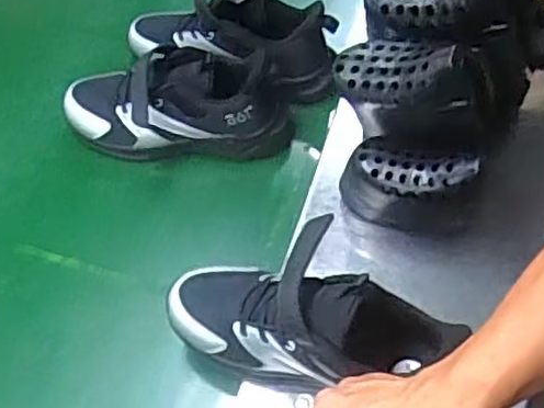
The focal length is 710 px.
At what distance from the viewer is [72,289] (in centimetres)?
73.9

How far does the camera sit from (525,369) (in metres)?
0.42

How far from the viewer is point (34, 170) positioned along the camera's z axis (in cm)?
83.7

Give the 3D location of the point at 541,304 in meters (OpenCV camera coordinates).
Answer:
(0.150, 0.055, 0.413)

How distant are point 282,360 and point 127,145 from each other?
338mm

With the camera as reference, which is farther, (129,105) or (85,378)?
(129,105)

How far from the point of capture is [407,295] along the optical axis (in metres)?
0.68

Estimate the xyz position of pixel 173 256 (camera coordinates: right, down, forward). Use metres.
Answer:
(-0.105, 0.054, 0.748)

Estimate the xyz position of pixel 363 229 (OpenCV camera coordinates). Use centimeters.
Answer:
(9.0, 2.4, 71.7)

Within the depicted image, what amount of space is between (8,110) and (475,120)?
1.887 feet

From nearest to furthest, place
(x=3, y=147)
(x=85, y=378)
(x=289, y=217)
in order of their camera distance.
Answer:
(x=85, y=378), (x=289, y=217), (x=3, y=147)

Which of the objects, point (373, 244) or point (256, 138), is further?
point (256, 138)

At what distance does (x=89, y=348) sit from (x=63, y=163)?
0.24 m

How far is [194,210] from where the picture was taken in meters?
0.79

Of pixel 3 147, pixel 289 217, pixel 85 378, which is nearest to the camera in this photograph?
pixel 85 378

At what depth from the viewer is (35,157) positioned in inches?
33.49

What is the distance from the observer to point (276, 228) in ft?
2.54

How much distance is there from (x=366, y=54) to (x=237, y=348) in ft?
0.93

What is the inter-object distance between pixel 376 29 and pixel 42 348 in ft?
1.48

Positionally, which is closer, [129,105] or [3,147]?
[129,105]

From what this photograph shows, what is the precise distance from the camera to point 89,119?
804mm

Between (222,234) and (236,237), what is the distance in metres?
0.02

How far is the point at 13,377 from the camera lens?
27.53 inches
